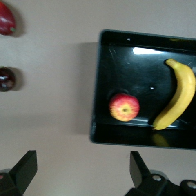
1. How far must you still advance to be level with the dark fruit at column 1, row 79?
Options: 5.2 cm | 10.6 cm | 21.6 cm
21.6 cm
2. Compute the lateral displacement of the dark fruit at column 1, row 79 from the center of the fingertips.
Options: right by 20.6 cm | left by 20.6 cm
left by 20.6 cm
